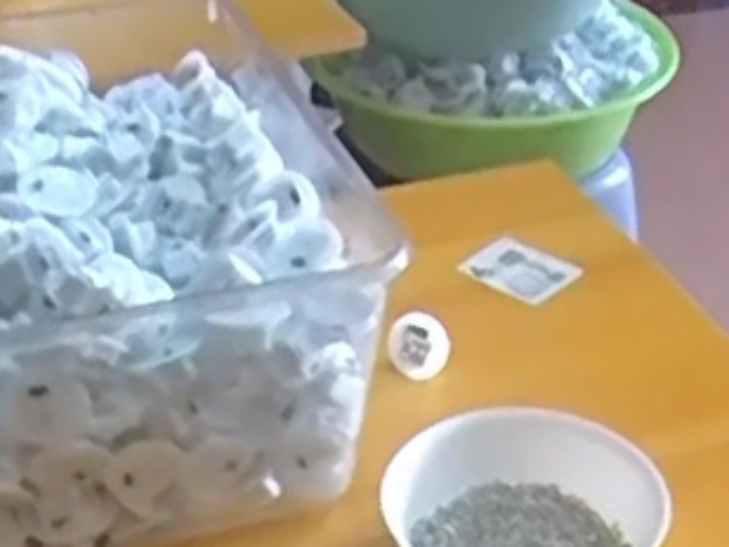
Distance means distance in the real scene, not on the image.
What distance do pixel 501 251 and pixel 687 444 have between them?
0.183 m

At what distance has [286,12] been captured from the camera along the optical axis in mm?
1004

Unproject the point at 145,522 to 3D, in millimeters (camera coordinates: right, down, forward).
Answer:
(-92, 105, 599)

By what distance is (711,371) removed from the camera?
72.4cm

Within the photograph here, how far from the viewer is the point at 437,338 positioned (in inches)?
28.16

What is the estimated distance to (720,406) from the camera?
0.698m

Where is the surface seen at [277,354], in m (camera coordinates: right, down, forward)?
(-0.035, 0.033, 0.572)

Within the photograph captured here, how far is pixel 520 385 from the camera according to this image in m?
0.743

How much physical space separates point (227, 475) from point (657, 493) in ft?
0.595

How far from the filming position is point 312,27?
0.991 meters

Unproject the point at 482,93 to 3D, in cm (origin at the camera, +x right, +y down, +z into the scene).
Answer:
(9.8, -14.7, 117.3)

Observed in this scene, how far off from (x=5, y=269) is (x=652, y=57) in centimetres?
76.5

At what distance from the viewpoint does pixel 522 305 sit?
2.550 ft

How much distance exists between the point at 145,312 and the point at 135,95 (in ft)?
0.736

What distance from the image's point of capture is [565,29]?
1.215m

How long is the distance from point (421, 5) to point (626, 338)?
0.486m

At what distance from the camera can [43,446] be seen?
0.550m
